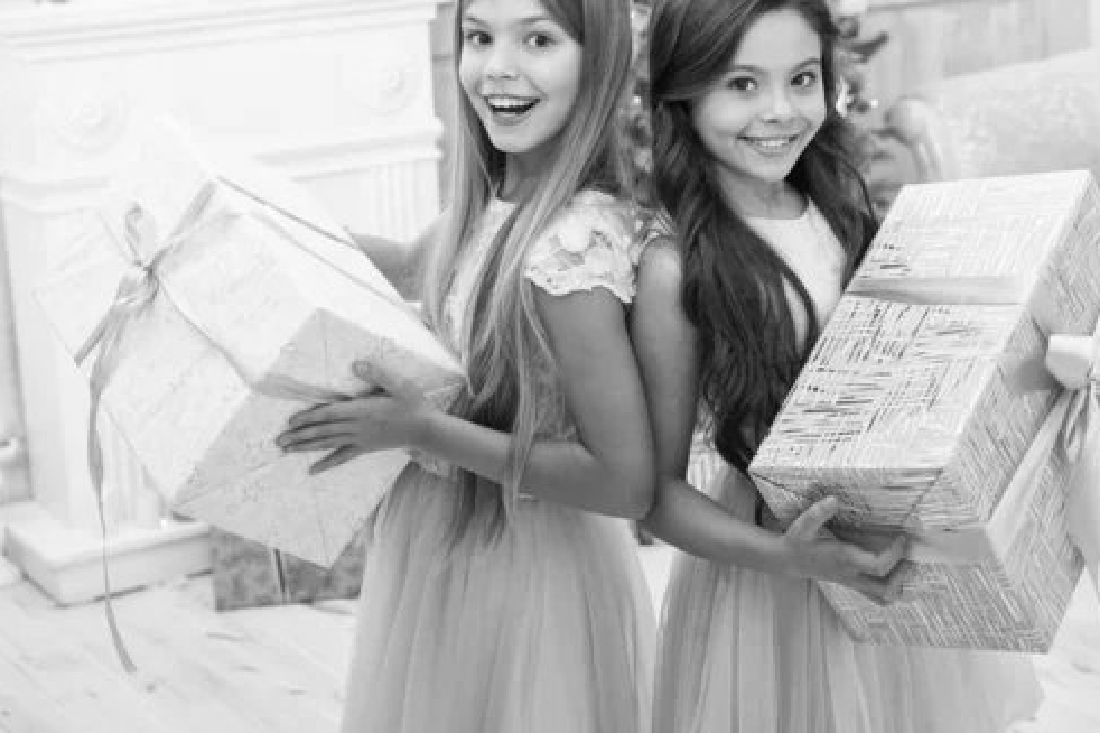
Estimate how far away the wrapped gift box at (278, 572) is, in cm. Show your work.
Endpoints: (211, 568), (364, 568)
Physical size ≈ 29.5 cm
Size in pixels = 364 - 211 = 153 px
Focal length ≈ 1870 px
Depth = focal length · physical size / size in pixels = 1870 · 29.5 / 153 = 360.6 cm
